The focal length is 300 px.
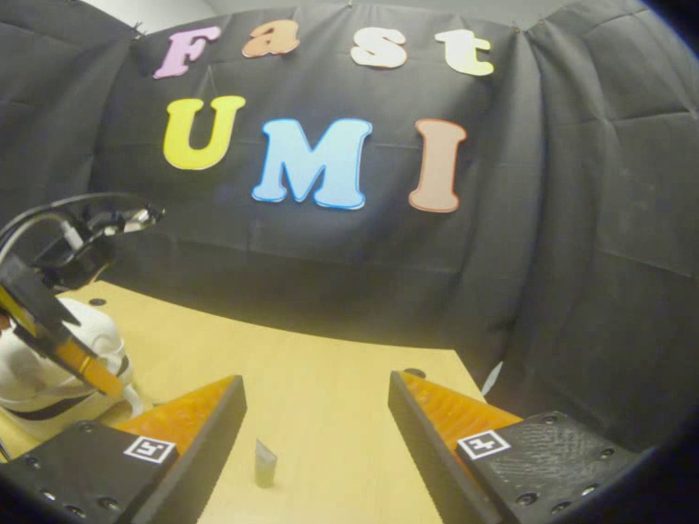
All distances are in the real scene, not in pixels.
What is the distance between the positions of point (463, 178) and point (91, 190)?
54.08 inches

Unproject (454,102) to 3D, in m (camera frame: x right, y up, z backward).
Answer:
(0.324, 0.518, -0.702)

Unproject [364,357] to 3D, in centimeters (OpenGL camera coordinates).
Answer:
(3.9, -24.6, -63.9)

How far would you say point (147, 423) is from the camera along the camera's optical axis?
0.079m

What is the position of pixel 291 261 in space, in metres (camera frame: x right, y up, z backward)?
(-0.161, 0.002, -0.813)

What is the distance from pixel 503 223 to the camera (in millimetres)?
740

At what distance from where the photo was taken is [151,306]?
0.687 metres

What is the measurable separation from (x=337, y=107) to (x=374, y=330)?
73.3cm

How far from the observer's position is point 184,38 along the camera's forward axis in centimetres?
70.7

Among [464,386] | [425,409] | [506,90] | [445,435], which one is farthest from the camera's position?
[506,90]

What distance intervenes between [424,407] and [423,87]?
2.941 feet

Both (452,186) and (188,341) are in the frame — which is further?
(452,186)

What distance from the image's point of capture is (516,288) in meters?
0.764

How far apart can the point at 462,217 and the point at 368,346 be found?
45.6 centimetres

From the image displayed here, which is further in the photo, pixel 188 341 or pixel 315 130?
pixel 315 130

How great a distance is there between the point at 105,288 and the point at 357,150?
3.052 feet

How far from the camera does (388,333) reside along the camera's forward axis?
823mm

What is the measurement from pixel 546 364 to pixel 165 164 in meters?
1.341

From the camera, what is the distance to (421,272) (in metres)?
0.789

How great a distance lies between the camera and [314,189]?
0.777 meters

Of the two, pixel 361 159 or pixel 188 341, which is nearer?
pixel 188 341

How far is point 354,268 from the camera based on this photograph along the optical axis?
80.1cm

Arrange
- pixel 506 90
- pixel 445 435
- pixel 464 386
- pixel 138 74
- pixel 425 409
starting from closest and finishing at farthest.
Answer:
pixel 445 435
pixel 425 409
pixel 464 386
pixel 506 90
pixel 138 74
